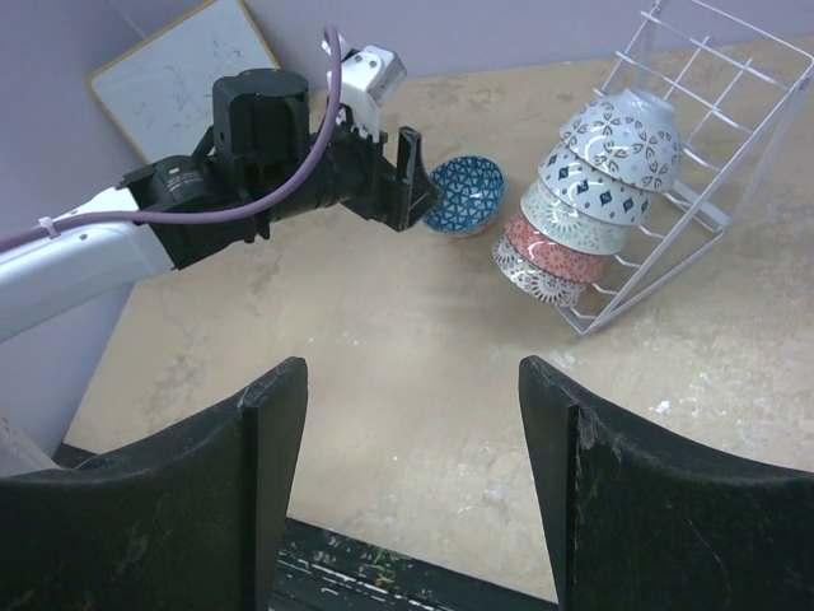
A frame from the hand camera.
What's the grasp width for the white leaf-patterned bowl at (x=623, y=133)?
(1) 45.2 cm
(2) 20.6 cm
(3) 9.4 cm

3

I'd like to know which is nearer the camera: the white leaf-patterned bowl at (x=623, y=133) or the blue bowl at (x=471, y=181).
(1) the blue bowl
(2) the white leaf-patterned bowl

2

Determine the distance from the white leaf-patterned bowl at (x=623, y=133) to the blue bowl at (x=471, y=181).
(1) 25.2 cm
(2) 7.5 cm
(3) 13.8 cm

1

